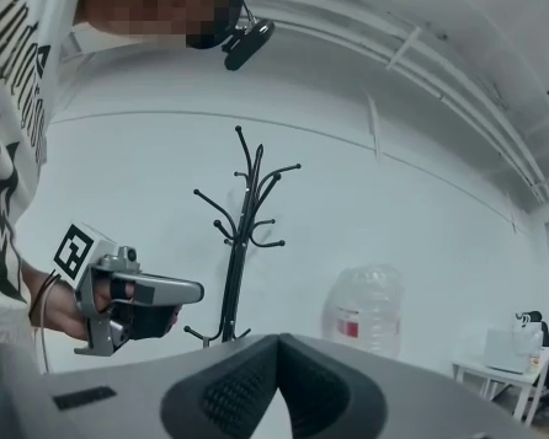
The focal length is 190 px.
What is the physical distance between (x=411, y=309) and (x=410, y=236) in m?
0.437

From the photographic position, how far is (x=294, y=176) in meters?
0.987

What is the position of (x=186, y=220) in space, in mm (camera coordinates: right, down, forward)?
(-412, 0, 825)

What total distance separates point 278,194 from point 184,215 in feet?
1.550

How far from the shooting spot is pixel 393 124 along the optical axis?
4.315 feet

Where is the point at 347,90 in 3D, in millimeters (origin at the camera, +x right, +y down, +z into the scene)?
(602, -1095, 1357)

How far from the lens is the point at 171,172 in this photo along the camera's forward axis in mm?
897

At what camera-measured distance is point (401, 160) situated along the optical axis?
1187 millimetres

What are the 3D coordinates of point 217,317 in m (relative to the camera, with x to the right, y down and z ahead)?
(-0.246, 0.415, 0.703)

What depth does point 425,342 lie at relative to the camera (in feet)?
2.587

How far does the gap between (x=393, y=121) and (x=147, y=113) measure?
1.847m

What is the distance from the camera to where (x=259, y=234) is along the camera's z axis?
0.853 meters

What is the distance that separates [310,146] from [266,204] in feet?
1.557

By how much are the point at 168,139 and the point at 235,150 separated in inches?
16.22

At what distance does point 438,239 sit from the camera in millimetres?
1033

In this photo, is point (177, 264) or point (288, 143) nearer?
point (177, 264)

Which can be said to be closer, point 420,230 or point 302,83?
point 420,230

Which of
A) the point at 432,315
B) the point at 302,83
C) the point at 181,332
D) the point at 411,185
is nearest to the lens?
the point at 181,332

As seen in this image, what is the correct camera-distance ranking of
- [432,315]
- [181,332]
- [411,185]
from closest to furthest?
[181,332], [432,315], [411,185]

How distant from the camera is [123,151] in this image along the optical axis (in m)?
0.904

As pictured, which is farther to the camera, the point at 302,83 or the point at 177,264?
the point at 302,83

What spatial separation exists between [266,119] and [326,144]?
40.0 centimetres

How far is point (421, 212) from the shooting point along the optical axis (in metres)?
1.073
